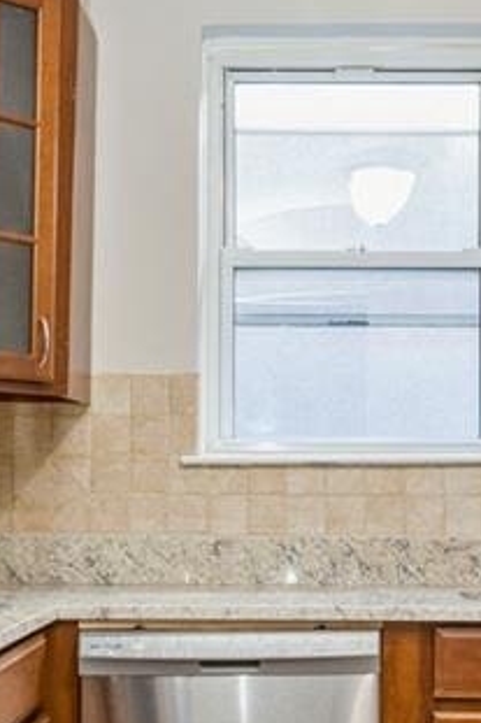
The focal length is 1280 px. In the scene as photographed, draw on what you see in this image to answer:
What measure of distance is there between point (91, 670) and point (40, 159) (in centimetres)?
120

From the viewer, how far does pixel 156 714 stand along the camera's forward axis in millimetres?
2686

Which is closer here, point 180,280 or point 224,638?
point 224,638

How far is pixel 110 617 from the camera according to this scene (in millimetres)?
2732

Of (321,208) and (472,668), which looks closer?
(472,668)

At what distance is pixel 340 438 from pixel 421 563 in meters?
0.41

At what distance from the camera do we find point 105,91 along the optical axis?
3.47 meters

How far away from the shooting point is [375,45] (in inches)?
137

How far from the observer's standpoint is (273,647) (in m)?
2.68

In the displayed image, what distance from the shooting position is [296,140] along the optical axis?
3524 millimetres

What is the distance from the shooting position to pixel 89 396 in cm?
340

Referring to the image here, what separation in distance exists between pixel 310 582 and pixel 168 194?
3.56ft

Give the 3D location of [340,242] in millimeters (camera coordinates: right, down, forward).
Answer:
(272, -318, 3480)

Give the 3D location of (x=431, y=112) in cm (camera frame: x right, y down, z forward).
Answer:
(52, -67, 351)

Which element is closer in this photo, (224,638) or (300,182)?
(224,638)

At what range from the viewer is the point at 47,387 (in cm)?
308

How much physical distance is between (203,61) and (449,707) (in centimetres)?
181

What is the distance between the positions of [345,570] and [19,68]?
57.4 inches

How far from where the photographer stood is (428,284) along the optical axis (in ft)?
11.3

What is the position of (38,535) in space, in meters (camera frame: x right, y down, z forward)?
(-0.52, 0.45, 3.35)

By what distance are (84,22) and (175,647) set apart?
5.41 ft
